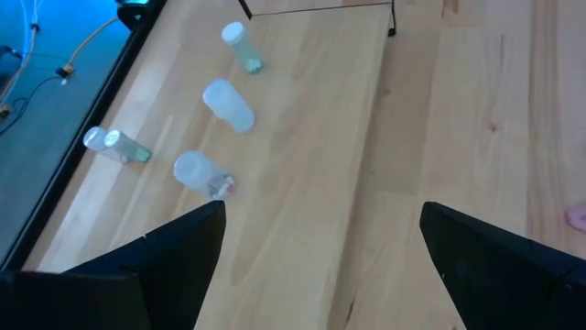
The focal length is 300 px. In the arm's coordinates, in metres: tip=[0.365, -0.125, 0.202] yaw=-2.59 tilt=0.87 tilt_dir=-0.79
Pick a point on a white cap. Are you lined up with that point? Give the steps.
White cap: pixel (234, 30)
Spot straight below the gripper: (363, 286)
Offset right in the picture: about -0.106 m
Offset up in the picture: about 0.258 m
Picture right, in the arm's axes = (cos(yaw), sin(yaw)) = (cos(-2.59), sin(-2.59)) = (-0.852, -0.524)
Picture up, in the arm's axes = (-sin(yaw), cos(yaw)) = (0.524, -0.852)
Move = offset right * picture right + offset up * picture up = -0.106 * (-0.852, -0.524) + 0.258 * (0.524, -0.852) = (0.226, -0.164) m
New position = tip + move = (0.365, -0.125) + (0.226, -0.164) = (0.591, -0.289) m
Length of the move = sqrt(0.226^2 + (-0.164)^2) = 0.279 m
Lined up (within 0.02 m)? 0.279 >= 0.02, so no
